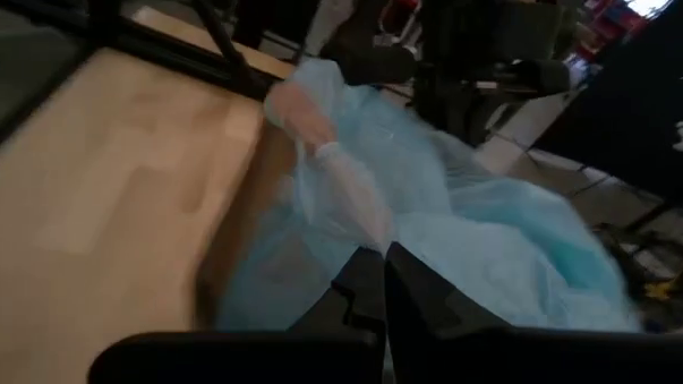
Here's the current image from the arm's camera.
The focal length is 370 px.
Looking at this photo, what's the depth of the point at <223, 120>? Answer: 56.8 centimetres
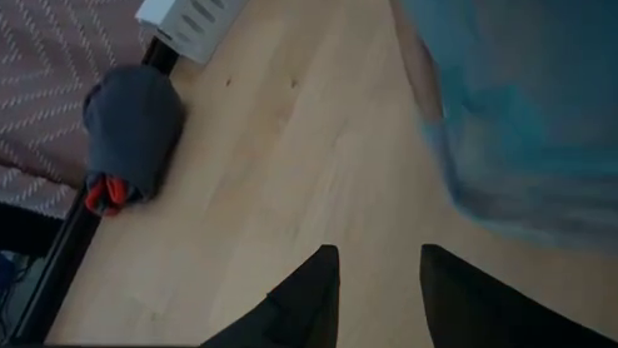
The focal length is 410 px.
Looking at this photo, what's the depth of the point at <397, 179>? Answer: 21.7 centimetres
